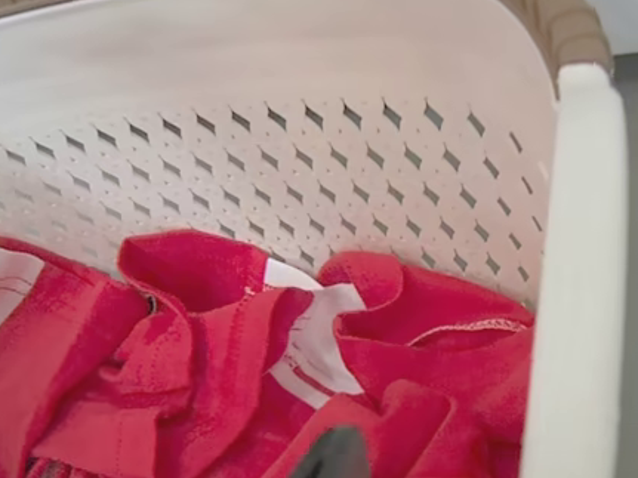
In this image, the depth of the spot at (279, 373) is roughly 27 centimetres.
The direct distance between the spot at (55, 261) and the spot at (188, 207) works out to 7 centimetres.
Along the camera's viewing axis, the spot at (77, 70) is 26 centimetres out.
The straight-line distance between the spot at (279, 373) and the spot at (77, 70) is 11 centimetres.
In camera coordinates, the spot at (55, 261) has a depth of 33 centimetres.
The picture puts the spot at (581, 463) at a depth of 7 centimetres.
